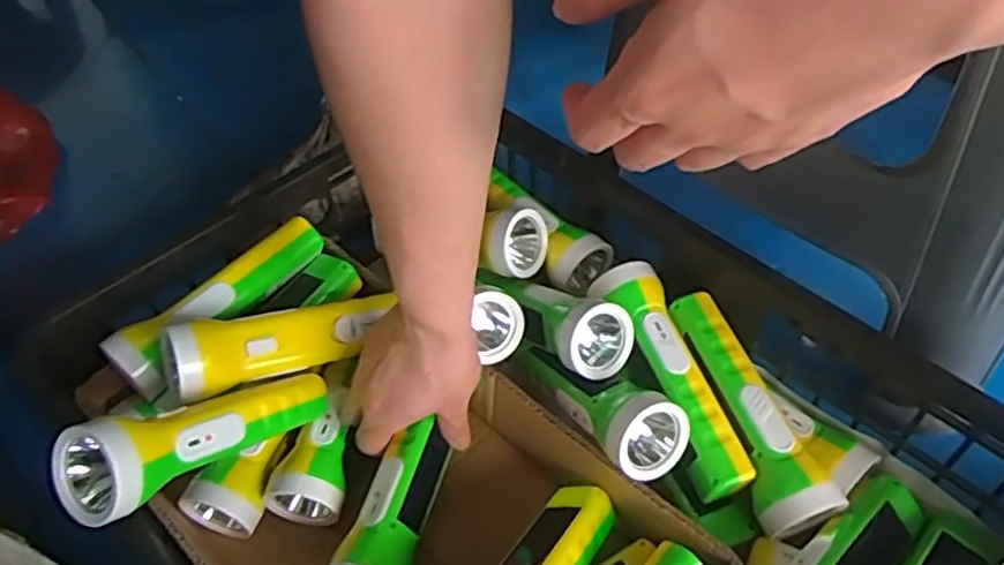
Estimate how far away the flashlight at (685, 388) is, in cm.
50.5
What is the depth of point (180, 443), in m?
0.414
